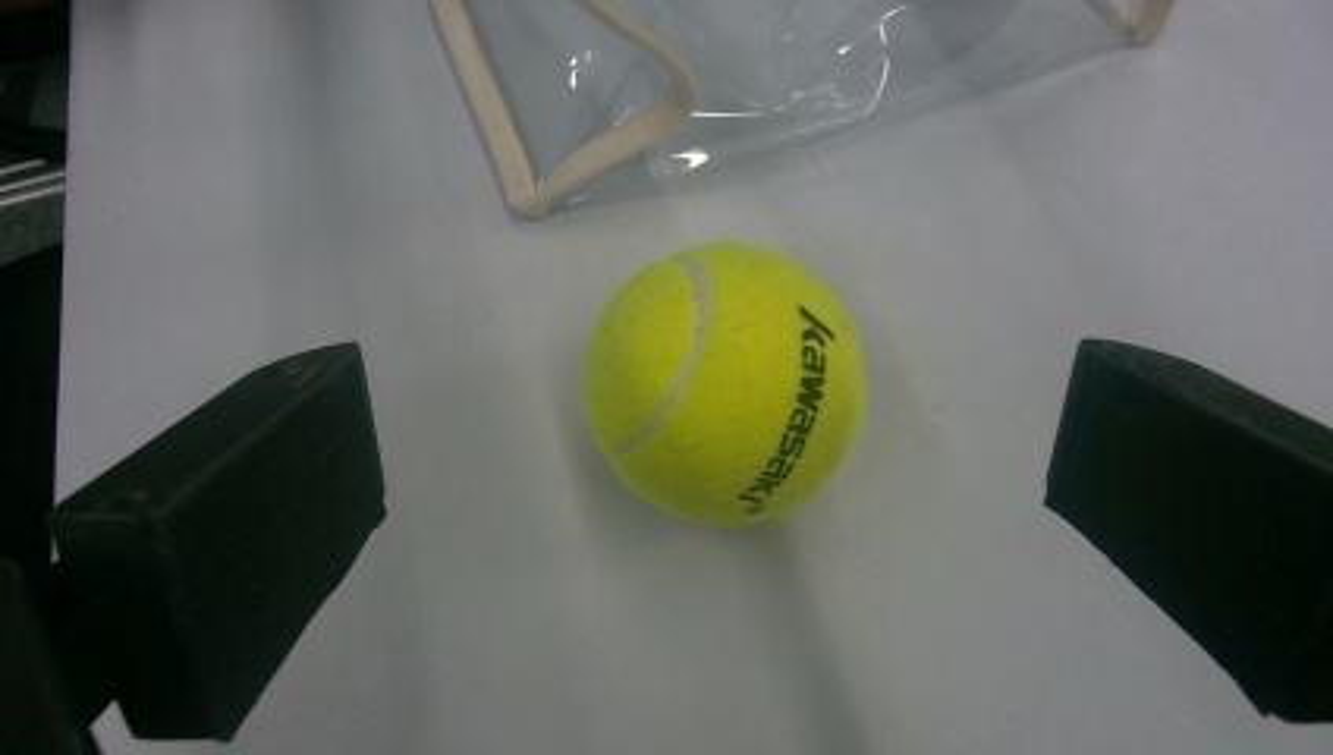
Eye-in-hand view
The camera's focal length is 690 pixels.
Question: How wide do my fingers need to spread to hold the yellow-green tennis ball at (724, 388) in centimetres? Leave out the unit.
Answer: 6.1

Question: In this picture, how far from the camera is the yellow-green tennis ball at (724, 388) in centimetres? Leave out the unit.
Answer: 13.6

